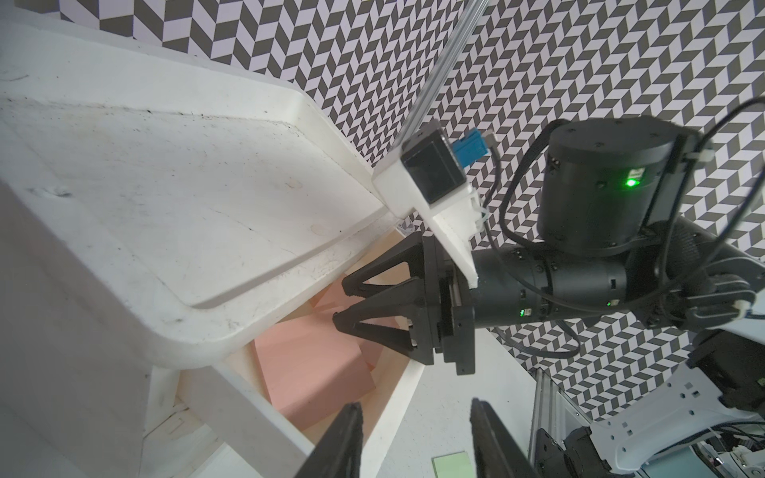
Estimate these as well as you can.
So is the pink sticky note at [314, 371] left of the fingers, or right of them? Use a full sentence.
=> Aligning the TCP with the pink sticky note at [314, 371] requires a shift to the left.
How far forward until the jaws are level with the pink sticky note at [314, 371], in cm? Use a full sentence.
=> In the pointing direction, the distance still to close between the jaws and the pink sticky note at [314, 371] is 10.3 cm.
How far left or right should I steer the arm to line up with the drawer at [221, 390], in cm? Use a full sentence.
=> Seen from the wrist camera, the drawer is offset from the fingertips by 9.9 cm left.
How far does the TCP still need to travel forward to reach the level of the drawer, in cm? Use a full sentence.
=> The drawer lies ahead of the gripper tips, along the gripper axis, by 3.5 cm.
